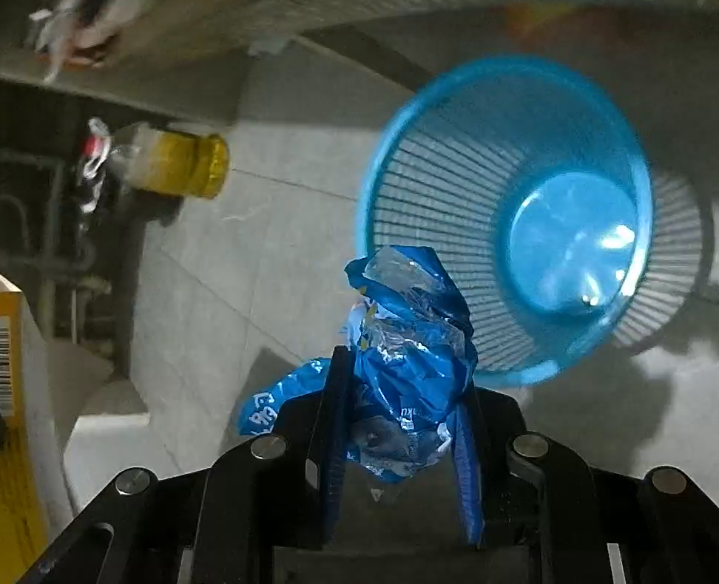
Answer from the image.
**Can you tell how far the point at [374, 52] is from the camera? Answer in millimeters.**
It's 444mm away.

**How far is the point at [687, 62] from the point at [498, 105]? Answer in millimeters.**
About 246mm apart.

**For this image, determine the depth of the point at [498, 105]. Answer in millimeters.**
About 340mm from the camera.

